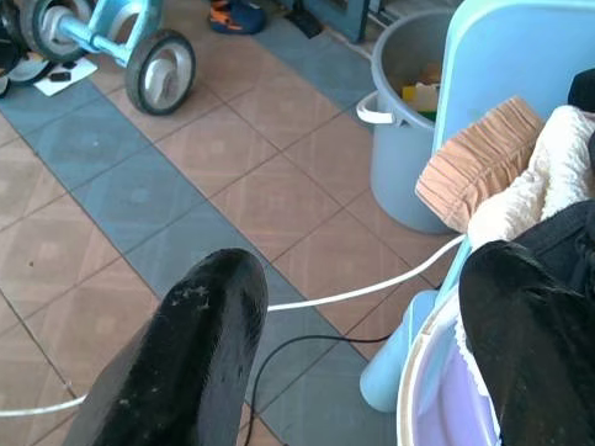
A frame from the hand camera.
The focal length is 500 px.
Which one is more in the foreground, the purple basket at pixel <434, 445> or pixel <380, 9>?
From the camera's viewpoint, the closer of the purple basket at pixel <434, 445> and pixel <380, 9> is the purple basket at pixel <434, 445>.
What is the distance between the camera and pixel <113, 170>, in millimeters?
The range from the camera to pixel <113, 170> is 1059 mm.
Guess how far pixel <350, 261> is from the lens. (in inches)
The distance from the camera to pixel <350, 261> is 37.6 in.
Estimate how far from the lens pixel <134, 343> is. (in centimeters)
Seen from the camera, pixel <134, 343> lies at a depth of 6.9 cm.
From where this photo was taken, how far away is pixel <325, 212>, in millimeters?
From the lens, pixel <325, 212> is about 1013 mm away.
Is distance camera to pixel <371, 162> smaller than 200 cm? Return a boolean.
True
